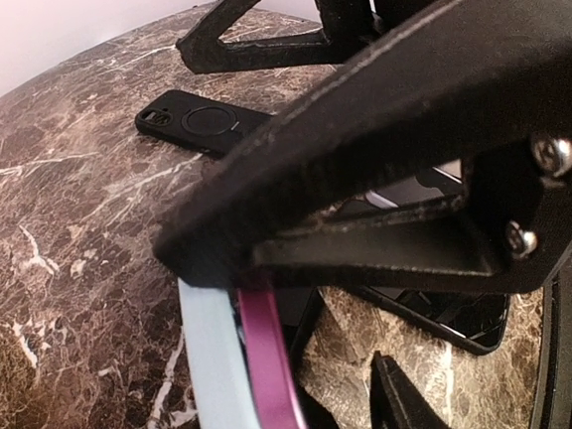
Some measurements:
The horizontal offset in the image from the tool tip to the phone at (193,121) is 120 millimeters to the left.
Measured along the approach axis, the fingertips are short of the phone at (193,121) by 258 millimeters.
